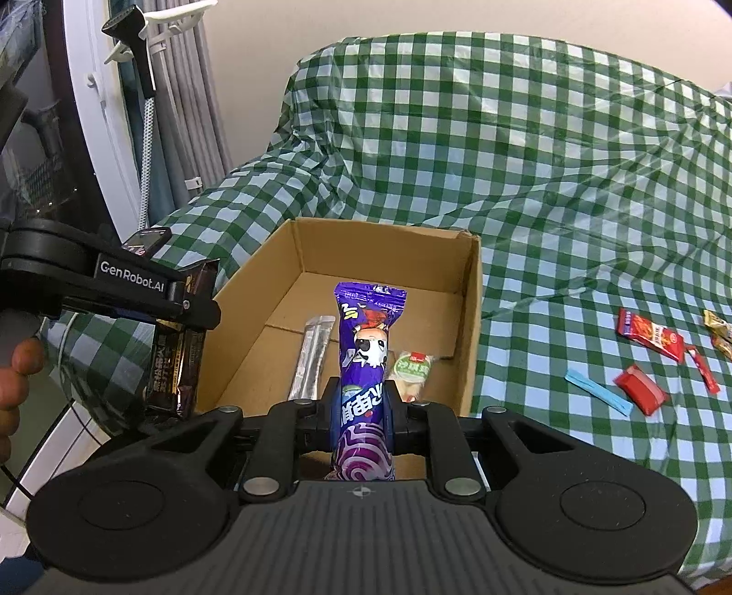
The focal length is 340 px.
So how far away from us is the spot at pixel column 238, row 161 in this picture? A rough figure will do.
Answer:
41 inches.
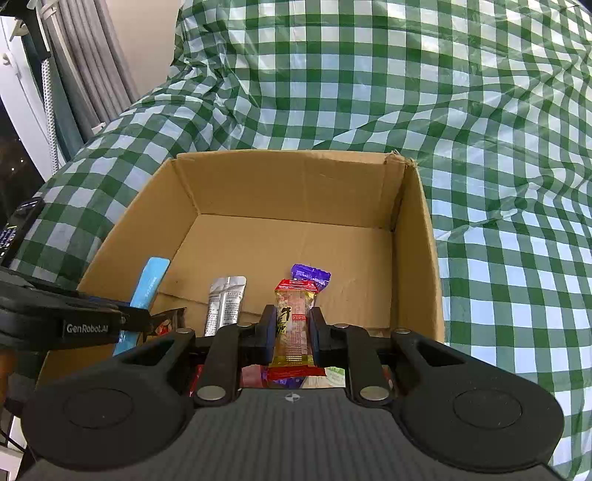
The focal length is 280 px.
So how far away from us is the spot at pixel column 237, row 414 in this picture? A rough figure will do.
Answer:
2 inches.
